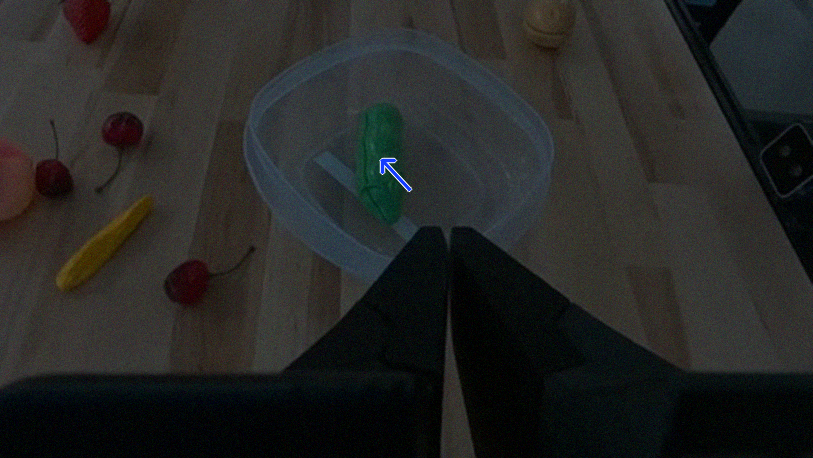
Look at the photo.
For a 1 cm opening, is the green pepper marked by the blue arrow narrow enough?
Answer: nope
